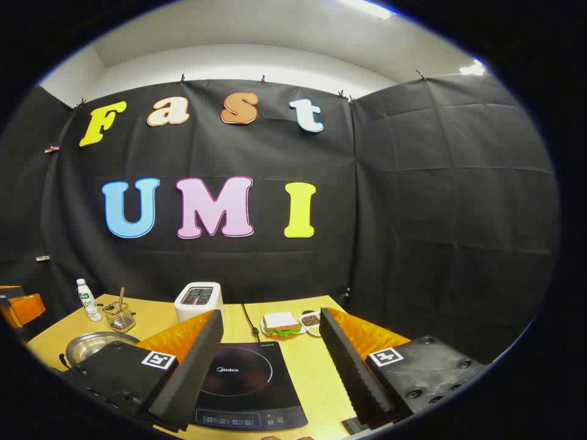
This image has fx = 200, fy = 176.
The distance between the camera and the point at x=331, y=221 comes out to 103.8 cm.
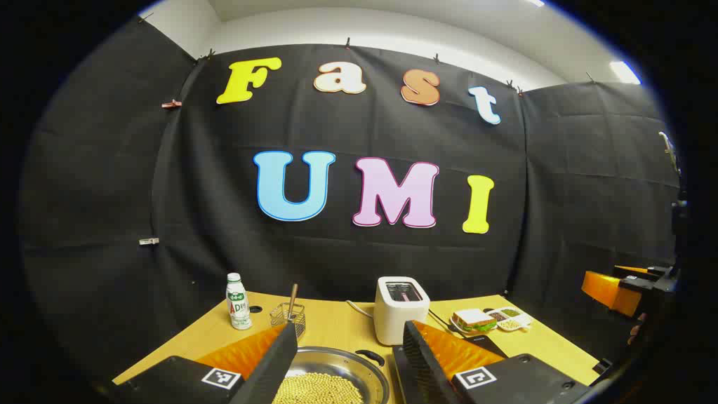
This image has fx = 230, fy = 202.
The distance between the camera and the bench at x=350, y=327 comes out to 61.0 cm.
